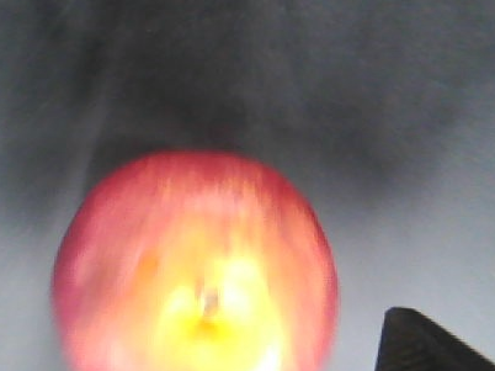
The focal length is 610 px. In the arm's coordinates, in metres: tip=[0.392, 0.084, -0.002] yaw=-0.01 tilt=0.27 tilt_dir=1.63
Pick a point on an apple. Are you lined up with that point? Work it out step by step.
Apple: at (193, 284)
Spot straight below the gripper: (187, 306)
Offset right in the image ≈ 0.001 m
Offset up in the image ≈ 0.005 m
Image right, in the arm's axes = (cos(yaw), sin(yaw)) = (cos(-0.01), sin(-0.01)) = (1.000, -0.010)
Image up, in the arm's axes = (-sin(yaw), cos(yaw)) = (0.010, 1.000)
Move = offset right × image right + offset up × image up = 0.001 × (1.000, -0.010) + 0.005 × (0.010, 1.000) = (0.001, 0.005) m
New position = tip + move = (0.392, 0.084) + (0.001, 0.005) = (0.393, 0.089) m
Distance to move = √(0.001² + 0.005²) = 0.005 m
Lined up (within 0.02 m)? 0.005 < 0.02, so yes
